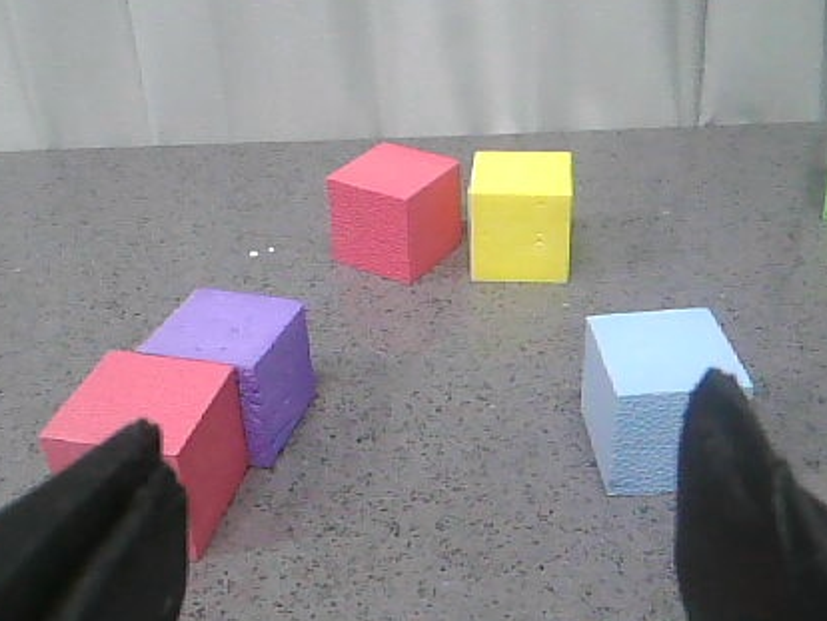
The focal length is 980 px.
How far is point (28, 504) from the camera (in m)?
0.087
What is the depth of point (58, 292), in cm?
60.8
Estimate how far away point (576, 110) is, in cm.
79.6
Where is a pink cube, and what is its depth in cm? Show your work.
Position in the image: (186, 398)
Edges: (82, 382), (241, 482)
Size in pixels = √((241 − 82)² + (482 − 382)²) = 188 px
Real size ≈ 8.3 cm
Depth = focal length × real size / size in pixels = 980 × 8.3 / 188 = 43.3 cm
